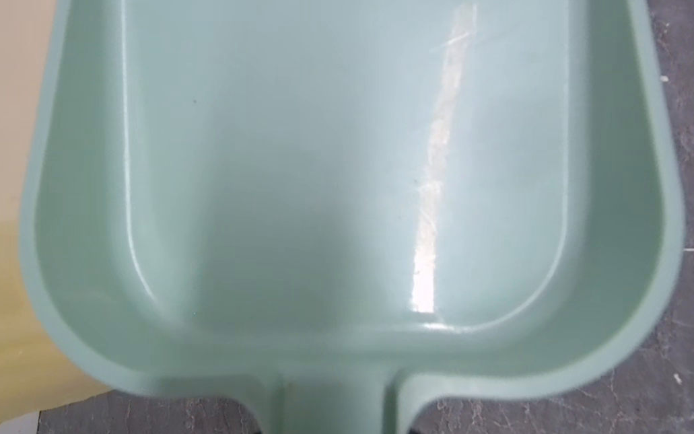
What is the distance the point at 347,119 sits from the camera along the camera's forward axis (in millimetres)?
121

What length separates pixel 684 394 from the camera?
229 mm

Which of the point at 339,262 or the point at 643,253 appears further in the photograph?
the point at 339,262

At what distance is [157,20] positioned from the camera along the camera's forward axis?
125mm

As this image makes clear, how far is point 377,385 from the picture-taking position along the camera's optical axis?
0.086 m

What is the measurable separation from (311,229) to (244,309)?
0.026 metres

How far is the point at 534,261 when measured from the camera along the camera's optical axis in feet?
0.377

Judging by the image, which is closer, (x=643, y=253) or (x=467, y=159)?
(x=643, y=253)

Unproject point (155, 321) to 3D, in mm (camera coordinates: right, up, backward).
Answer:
(-51, -25, -119)

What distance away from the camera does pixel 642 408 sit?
0.779ft

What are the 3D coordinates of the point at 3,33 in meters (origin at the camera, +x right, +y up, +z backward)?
(-0.105, 0.053, -0.133)

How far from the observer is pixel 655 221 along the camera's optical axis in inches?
3.61

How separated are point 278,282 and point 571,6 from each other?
104 millimetres

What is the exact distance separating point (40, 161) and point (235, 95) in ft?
0.161

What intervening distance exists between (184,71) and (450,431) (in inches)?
9.99

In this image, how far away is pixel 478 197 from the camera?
0.383 feet

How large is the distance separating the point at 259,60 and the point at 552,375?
10.0 centimetres

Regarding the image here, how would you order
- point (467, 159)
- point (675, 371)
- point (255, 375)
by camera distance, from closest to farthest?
point (255, 375)
point (467, 159)
point (675, 371)

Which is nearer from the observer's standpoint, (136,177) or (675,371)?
(136,177)

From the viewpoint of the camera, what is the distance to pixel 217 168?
0.123m

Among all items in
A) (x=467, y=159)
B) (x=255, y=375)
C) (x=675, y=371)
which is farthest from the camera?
(x=675, y=371)

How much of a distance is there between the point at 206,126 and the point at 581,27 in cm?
10.3

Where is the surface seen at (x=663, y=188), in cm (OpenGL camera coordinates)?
(6.3, 0.6, -9.2)
